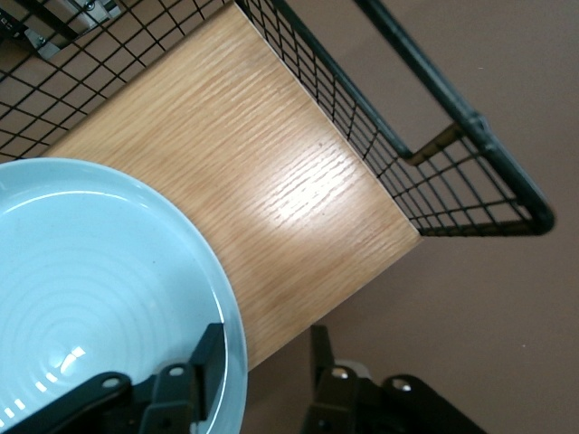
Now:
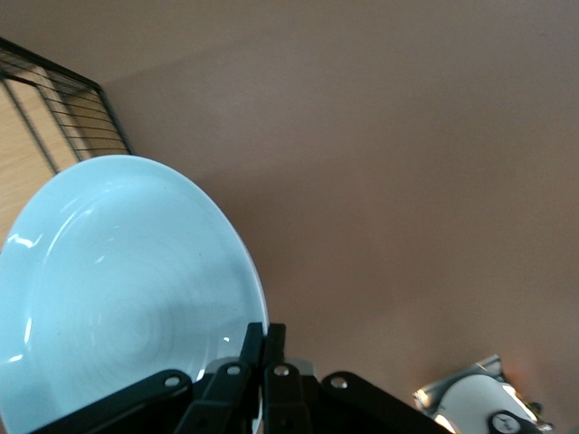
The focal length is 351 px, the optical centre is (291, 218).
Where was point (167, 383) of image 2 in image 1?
on the gripper
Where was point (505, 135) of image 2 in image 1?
out of view
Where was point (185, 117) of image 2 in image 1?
[404, 114]
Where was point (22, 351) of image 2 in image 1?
out of view
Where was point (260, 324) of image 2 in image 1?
on the gripper
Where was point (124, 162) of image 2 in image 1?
moved
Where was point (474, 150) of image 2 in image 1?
out of view
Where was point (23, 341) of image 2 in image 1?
out of view
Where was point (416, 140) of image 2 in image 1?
out of view
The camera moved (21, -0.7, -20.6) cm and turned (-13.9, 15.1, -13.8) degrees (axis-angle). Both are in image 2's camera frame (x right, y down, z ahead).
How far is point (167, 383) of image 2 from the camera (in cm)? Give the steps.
Same point in image 1: it moves with the camera, so can't triangulate
Depth ~ 10.8 cm
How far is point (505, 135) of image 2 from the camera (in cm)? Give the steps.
Same point in image 1: out of view, so can't triangulate
Depth ~ 61.3 cm
